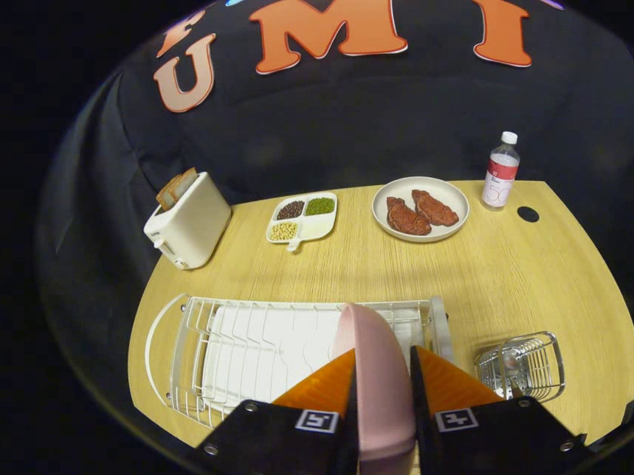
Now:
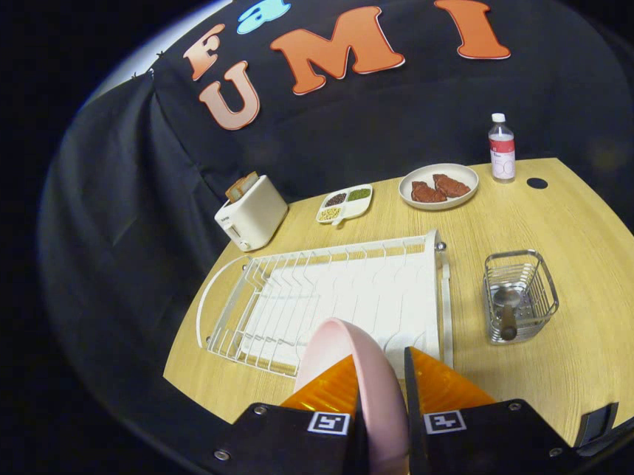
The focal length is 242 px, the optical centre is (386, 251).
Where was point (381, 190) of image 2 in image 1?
[347, 203]
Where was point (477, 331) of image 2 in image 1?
hidden
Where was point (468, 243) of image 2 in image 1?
[457, 290]
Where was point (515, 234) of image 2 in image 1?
[508, 282]
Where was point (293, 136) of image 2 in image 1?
[245, 123]
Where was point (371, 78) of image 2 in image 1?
[359, 63]
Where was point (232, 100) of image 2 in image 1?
[185, 78]
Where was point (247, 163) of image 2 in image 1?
[190, 151]
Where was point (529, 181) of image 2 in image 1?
[520, 211]
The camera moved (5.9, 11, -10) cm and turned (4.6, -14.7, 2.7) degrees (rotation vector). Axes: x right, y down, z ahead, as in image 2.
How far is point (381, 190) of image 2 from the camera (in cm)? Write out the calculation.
In image 1: (347, 203)
Lens distortion: too large to triangulate
Depth ~ 65.0 cm
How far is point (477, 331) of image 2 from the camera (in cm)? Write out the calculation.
In image 1: hidden, so can't triangulate
Depth ~ 29.0 cm
